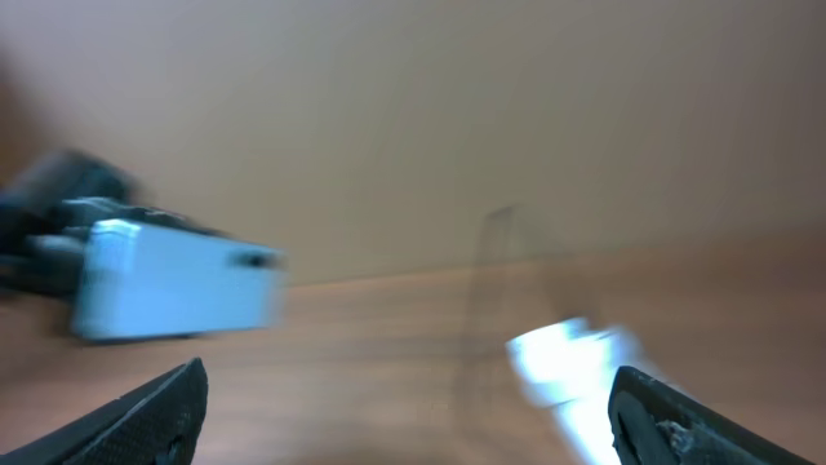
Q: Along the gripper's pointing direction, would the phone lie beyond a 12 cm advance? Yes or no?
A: Yes.
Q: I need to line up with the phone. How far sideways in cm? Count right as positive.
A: -15.6
